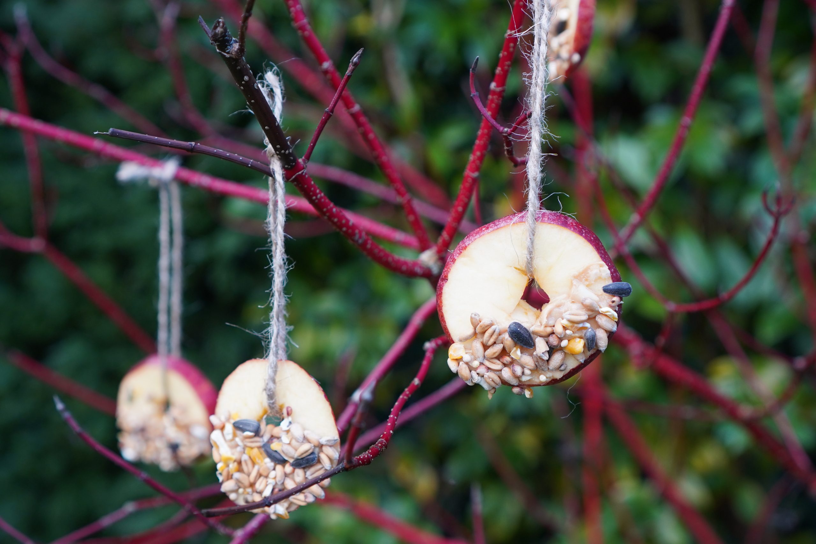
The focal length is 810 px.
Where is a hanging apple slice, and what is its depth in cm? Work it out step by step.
Location: (516, 322)
Endpoints: (448, 351), (608, 255)
Apparent size = sqrt((608 - 448)^2 + (351 - 255)^2) = 187 px
Real size ≈ 7.5 cm
Distance from the camera = focal length * real size / apparent size = 810 * 7.5 / 187 = 32.5 cm
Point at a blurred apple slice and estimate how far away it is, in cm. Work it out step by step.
Location: (273, 439)
Endpoints: (264, 359), (281, 517)
Apparent size = sqrt((281 - 264)^2 + (517 - 359)^2) = 159 px
Real size ≈ 6.7 cm
Distance from the camera = focal length * real size / apparent size = 810 * 6.7 / 159 = 34.1 cm
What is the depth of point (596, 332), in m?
0.323
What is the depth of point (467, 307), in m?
0.329
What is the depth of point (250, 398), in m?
0.348
